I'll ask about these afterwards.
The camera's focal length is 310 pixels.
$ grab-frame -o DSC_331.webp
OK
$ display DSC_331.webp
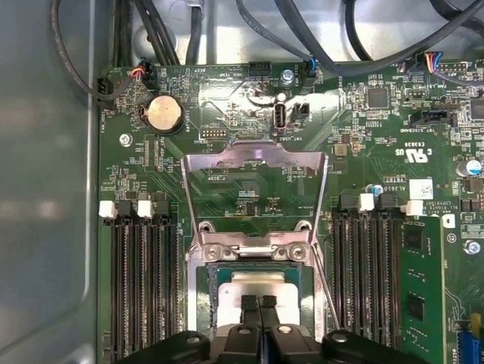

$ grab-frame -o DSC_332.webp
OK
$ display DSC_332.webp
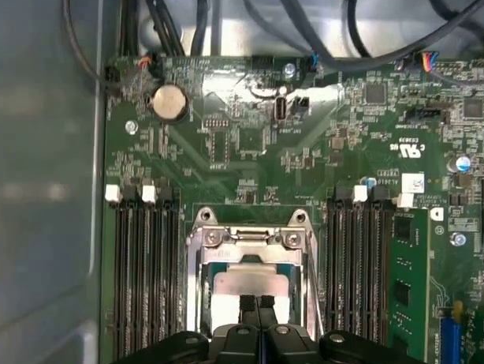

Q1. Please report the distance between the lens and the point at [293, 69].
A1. 187 millimeters.

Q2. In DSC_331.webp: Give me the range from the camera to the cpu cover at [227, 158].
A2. 177 millimeters, roughly.

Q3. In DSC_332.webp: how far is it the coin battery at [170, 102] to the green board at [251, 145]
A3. They're about 54 millimeters apart.

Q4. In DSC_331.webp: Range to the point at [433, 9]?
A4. About 197 millimeters from the camera.

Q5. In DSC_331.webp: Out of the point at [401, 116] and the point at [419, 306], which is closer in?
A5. The point at [419, 306] sits closer.

